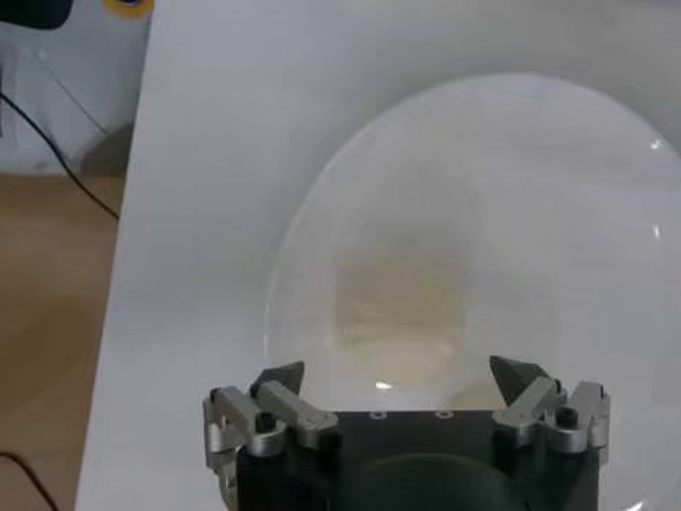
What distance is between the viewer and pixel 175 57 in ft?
0.894

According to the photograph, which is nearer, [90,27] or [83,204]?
[90,27]

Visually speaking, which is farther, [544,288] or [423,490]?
[544,288]

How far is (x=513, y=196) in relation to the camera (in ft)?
0.945

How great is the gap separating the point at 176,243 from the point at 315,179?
0.090m

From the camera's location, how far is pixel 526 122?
27.1 cm

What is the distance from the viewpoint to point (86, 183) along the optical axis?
39.35 inches

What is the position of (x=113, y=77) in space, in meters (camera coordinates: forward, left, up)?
(0.755, 0.357, 0.281)

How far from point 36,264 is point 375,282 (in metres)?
0.980

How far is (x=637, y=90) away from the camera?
0.301 metres

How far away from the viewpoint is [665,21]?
0.301 m

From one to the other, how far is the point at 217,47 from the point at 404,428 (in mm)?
235

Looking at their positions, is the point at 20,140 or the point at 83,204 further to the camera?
the point at 83,204

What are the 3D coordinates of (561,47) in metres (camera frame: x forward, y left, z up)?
(0.294, -0.147, 0.139)

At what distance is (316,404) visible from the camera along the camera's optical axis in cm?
27.9

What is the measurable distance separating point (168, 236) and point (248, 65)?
111mm

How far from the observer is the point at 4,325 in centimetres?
100.5

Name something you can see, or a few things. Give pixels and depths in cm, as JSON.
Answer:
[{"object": "baozi", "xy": [397, 297], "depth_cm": 28.2}]
